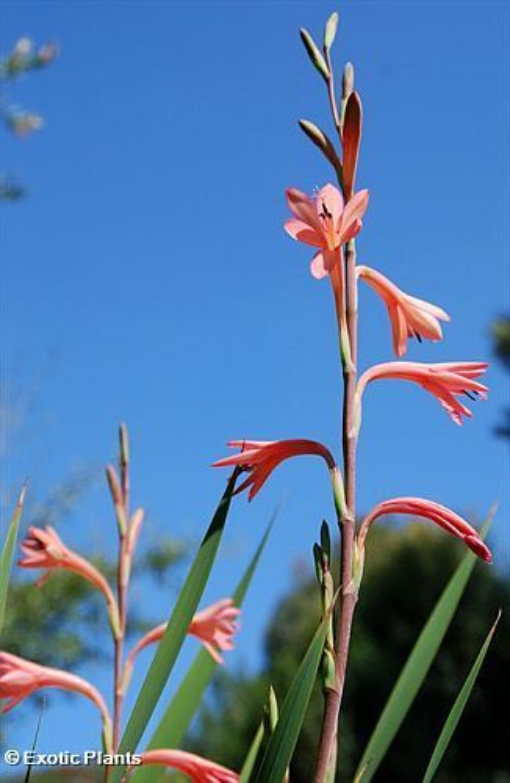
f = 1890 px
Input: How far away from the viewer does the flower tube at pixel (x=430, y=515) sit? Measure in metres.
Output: Approximately 0.680 m.
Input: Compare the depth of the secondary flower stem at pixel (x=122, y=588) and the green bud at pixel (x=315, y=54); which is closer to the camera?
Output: Going with the green bud.
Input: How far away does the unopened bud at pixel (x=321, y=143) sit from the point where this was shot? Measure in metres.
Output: 0.691 m or so.
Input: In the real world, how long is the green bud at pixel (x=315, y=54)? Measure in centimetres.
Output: Roughly 2.1 cm.
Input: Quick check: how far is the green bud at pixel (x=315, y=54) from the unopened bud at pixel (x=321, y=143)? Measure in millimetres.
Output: About 43 mm apart.
